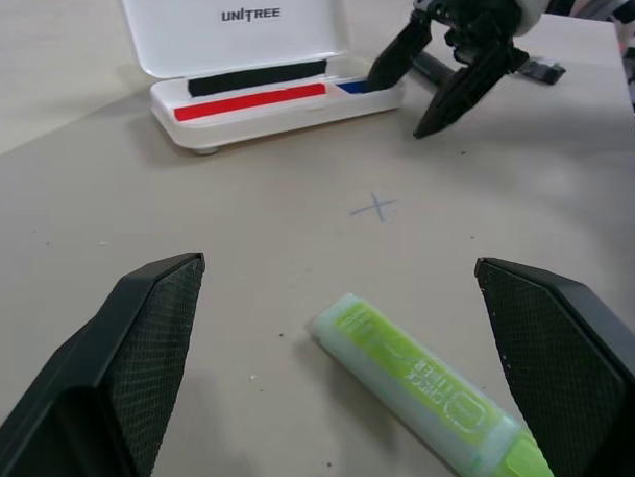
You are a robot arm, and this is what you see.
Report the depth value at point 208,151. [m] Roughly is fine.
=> 0.27 metres
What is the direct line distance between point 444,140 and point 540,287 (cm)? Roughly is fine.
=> 24 centimetres
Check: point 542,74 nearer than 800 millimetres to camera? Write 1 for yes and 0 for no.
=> 1
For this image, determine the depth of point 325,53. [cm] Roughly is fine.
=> 37 centimetres
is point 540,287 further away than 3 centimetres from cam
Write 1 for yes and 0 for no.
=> 1
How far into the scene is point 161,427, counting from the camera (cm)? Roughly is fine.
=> 7 centimetres
